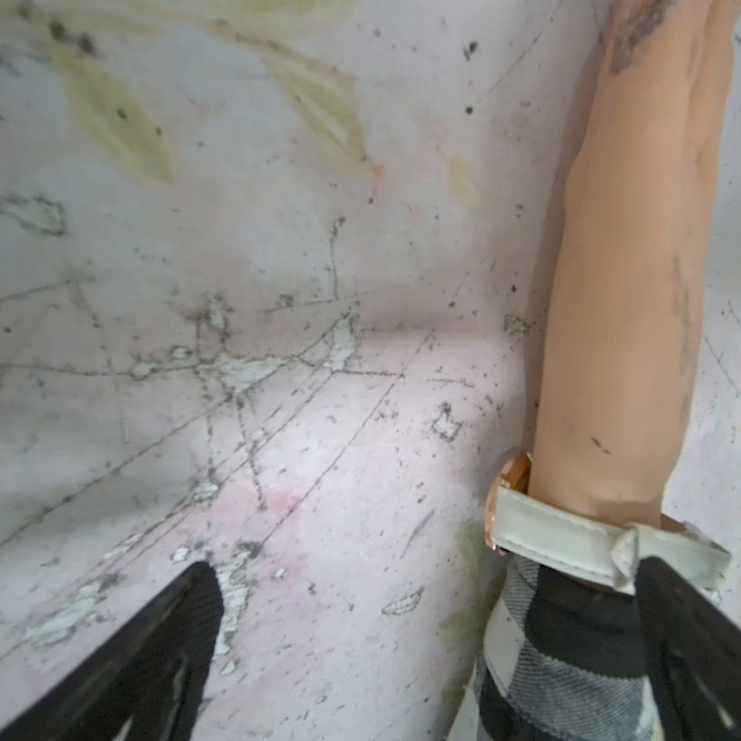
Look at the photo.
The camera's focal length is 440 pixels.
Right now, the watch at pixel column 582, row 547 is 5 cm from the gripper tips.
